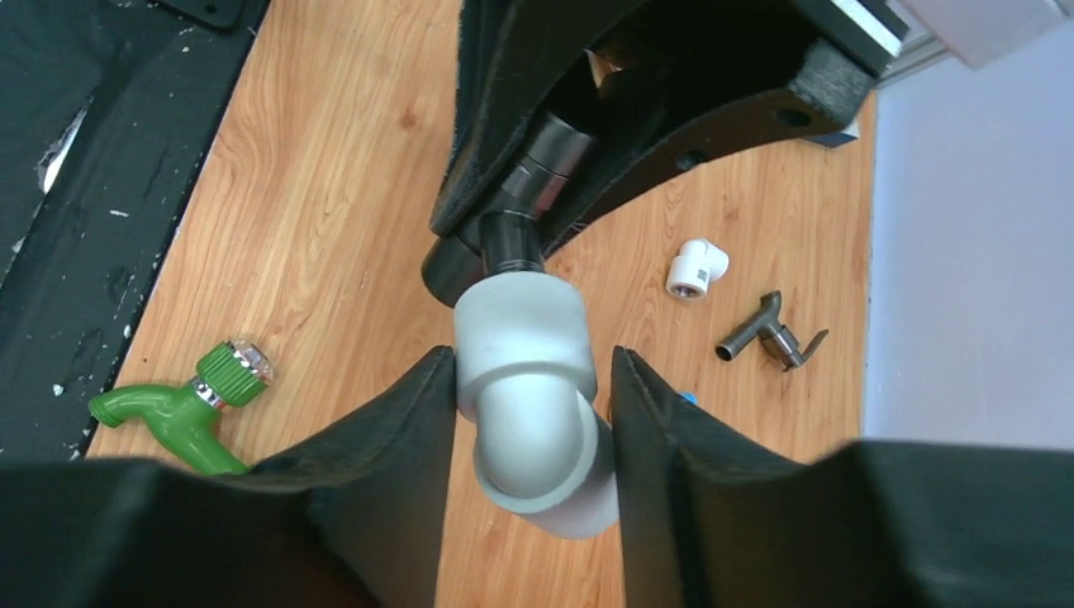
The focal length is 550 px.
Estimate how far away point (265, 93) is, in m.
0.374
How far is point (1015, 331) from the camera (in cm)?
55.7
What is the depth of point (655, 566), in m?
0.084
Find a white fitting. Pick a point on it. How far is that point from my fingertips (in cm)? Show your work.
Where the fingertips would meet: pixel (509, 366), depth ≈ 14.9 cm
White fitting: pixel (523, 354), depth ≈ 12.7 cm
Forward = object depth − fingertip depth = 12.7 − 14.9 = -2.2 cm
Right of the fingertips ≈ 0.4 cm
Down from the fingertips ≈ -0.6 cm
Total distance = √(forward² + right² + down²) = √((-2.2)² + 0.4² + (-0.6)²) = 2.3 cm
